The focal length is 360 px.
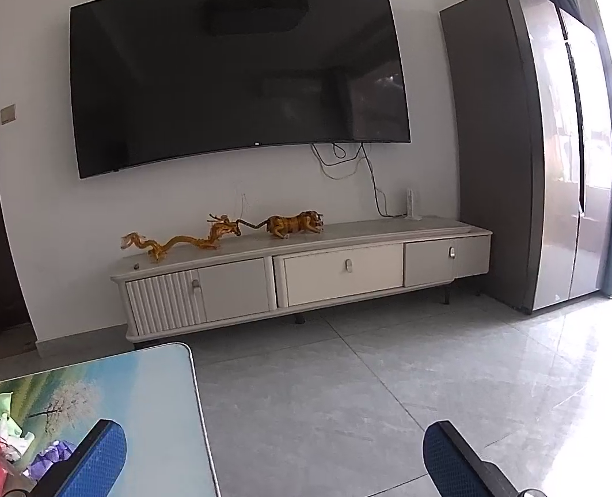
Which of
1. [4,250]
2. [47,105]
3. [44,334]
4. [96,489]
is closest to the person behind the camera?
[96,489]

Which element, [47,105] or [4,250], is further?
[4,250]

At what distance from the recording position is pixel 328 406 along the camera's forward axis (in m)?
1.020

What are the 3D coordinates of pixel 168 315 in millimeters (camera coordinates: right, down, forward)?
(-540, 253, 1302)

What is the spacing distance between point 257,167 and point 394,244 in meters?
0.700

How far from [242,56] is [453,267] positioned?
140.7cm

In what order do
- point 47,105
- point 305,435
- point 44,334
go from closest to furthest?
1. point 305,435
2. point 47,105
3. point 44,334

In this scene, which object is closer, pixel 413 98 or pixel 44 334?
pixel 44 334

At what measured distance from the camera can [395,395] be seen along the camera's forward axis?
1.053 metres

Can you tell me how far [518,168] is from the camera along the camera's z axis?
1.508 m

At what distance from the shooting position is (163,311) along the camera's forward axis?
4.231ft

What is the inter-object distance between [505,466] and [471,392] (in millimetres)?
342

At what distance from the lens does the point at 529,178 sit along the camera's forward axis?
4.751 feet

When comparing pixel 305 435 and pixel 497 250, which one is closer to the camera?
pixel 305 435

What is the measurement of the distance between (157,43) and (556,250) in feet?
6.860

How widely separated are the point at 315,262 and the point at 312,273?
1.96 inches

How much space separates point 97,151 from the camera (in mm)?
1285

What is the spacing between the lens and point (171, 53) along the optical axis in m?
1.305

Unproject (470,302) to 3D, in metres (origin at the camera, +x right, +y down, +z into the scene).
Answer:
(0.894, 0.252, 1.767)

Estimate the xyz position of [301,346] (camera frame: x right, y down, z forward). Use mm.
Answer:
(-17, 397, 1406)

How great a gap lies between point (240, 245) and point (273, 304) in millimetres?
277

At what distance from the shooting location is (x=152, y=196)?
145.3cm

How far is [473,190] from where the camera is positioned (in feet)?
6.073
